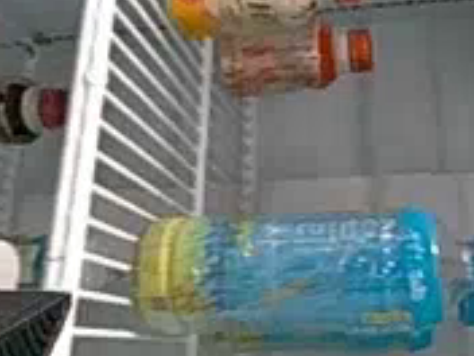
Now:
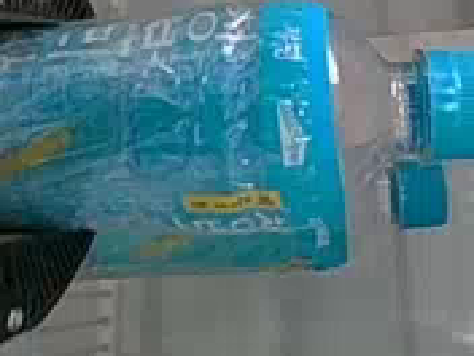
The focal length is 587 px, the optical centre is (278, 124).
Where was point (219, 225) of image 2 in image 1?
[376, 329]
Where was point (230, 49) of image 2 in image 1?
[385, 241]
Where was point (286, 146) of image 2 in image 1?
[413, 289]
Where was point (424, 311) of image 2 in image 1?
out of view
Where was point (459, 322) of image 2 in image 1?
out of view
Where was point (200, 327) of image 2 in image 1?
out of view
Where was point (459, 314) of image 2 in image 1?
out of view
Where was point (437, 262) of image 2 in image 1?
out of view
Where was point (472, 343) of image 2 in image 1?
out of view
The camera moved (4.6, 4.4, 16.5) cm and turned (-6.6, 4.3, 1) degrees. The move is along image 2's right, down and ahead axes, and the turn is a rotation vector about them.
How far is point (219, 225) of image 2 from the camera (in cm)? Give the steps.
Match in image 1: (376, 329)
Lens distortion: small
Without the rotation = (376, 329) rotated by (6.6, -4.3, -1) degrees = (332, 253)
Shift in x = 332 − 219 = 113 px
Pixels from centre = 332 − 278 = 54 px
Depth = (focal length × move right − pixels from centre × move ahead) ÷ shift = (587 × 4.6 − 54 × 16.5) ÷ 113 = (2700.2 − 891) ÷ 113 = 1809.2 ÷ 113 = 16.0 cm
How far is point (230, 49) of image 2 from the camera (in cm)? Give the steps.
Match in image 1: (385, 241)
Lens distortion: small
Without the rotation = (385, 241) rotated by (6.6, -4.3, -1) degrees = (340, 170)
Shift in y = 170 − 49 = 121 px
Pixels from centre = 170 − 124 = 46 px
Depth = (focal length × move down − pixels from centre × move ahead) ÷ shift = (587 × 4.4 − 46 × 16.5) ÷ 121 = (2582.8 − 759) ÷ 121 = 1823.8 ÷ 121 = 15.1 cm
